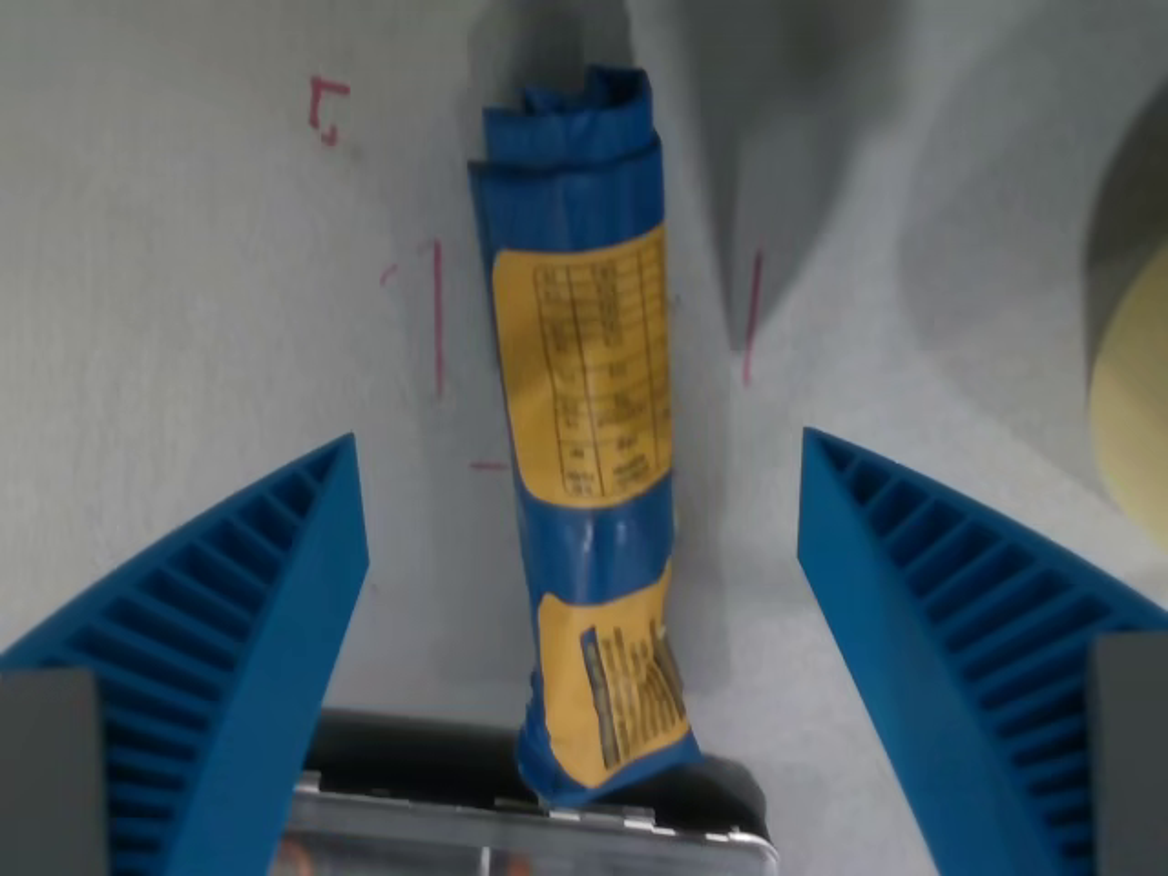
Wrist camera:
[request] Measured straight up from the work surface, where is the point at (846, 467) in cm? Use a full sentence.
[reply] The point at (846, 467) is 9 cm above the work surface.
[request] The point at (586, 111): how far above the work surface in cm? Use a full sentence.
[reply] Relative to the work surface, the height of the point at (586, 111) is 3 cm.
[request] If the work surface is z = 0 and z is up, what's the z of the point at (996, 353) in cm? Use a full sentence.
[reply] Measured up from the work surface, the point at (996, 353) is at 0 cm.
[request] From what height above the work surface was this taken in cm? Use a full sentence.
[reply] The lens's height over the work surface is 22 cm.
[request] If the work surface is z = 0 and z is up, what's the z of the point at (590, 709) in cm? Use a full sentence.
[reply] Measured up from the work surface, the point at (590, 709) is at 3 cm.
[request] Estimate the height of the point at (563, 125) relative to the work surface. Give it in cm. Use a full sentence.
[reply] The point at (563, 125) is 4 cm above the work surface.
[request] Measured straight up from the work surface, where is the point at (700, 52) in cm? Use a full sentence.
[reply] Relative to the work surface, the height of the point at (700, 52) is 0 cm.
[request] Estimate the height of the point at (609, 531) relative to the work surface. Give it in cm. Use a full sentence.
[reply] Relative to the work surface, the height of the point at (609, 531) is 3 cm.
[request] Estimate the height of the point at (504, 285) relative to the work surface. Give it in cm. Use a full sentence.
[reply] The point at (504, 285) is 3 cm above the work surface.
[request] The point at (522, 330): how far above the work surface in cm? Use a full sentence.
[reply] The point at (522, 330) is 3 cm above the work surface.
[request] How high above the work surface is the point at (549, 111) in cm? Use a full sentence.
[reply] The point at (549, 111) is 3 cm above the work surface.
